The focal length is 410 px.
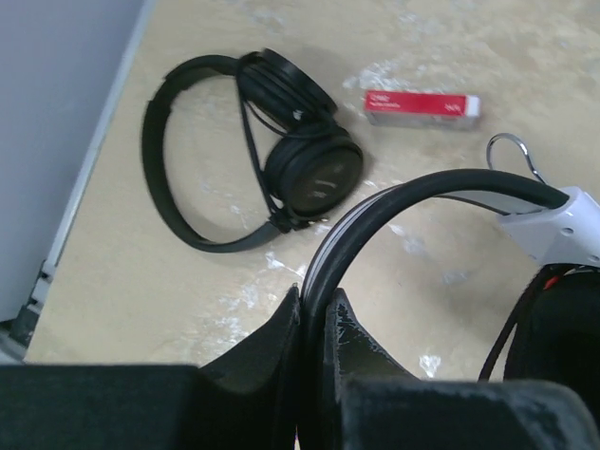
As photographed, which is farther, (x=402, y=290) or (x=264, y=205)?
(x=264, y=205)

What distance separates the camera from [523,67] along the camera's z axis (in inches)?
10.93

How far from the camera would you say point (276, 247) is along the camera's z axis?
338 mm

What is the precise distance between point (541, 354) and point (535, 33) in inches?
9.15

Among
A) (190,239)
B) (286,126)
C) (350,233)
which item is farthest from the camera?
(190,239)

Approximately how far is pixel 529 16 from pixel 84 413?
34.4 cm

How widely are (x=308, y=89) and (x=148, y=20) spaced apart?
0.629 feet

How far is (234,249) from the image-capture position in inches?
12.69

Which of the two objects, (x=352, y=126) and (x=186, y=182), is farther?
(x=186, y=182)

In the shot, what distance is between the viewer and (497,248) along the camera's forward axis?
28.6cm

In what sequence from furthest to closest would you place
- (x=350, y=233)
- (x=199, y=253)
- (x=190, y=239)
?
(x=199, y=253) > (x=190, y=239) > (x=350, y=233)

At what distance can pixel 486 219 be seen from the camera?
0.942ft

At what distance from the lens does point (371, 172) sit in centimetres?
31.3

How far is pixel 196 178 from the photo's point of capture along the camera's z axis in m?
0.358

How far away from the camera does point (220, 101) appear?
1.144 ft

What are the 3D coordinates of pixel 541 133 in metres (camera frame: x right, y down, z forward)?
(0.173, -0.066, 0.275)

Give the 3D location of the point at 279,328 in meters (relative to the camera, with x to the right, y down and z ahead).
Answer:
(-0.005, 0.027, 0.106)

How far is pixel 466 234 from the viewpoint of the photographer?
0.292 meters

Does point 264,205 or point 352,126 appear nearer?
point 352,126

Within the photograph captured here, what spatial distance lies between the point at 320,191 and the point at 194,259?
139mm

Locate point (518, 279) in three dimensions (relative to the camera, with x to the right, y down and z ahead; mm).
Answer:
(160, 40, 282)

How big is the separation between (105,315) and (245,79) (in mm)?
255

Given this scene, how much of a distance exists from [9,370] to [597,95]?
1.118 feet
